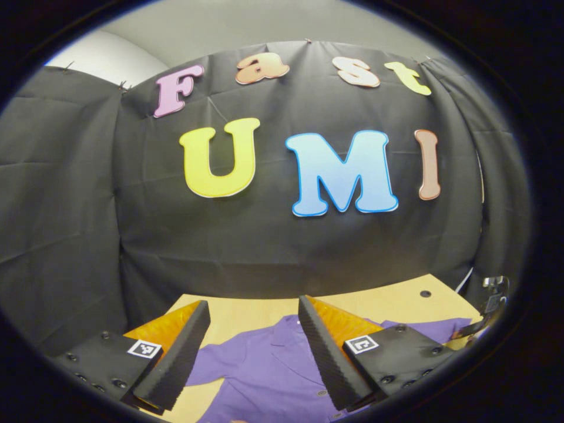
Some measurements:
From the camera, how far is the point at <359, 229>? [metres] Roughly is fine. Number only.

0.66

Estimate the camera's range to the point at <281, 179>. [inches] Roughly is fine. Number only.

26

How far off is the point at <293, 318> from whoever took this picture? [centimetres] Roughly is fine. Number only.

53

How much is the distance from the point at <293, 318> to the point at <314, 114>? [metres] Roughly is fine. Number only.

0.83

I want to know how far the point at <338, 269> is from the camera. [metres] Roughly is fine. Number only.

0.67

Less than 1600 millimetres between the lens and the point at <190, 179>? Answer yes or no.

yes

